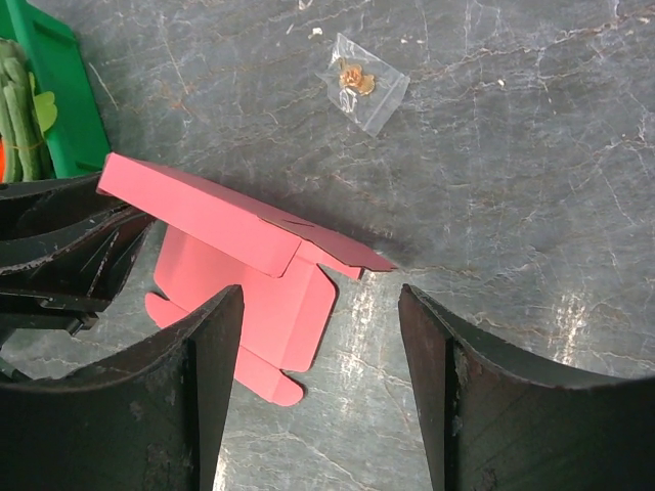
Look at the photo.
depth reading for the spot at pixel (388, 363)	244mm
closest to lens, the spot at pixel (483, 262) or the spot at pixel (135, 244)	The spot at pixel (483, 262)
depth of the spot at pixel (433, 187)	235mm
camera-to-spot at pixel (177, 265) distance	324mm
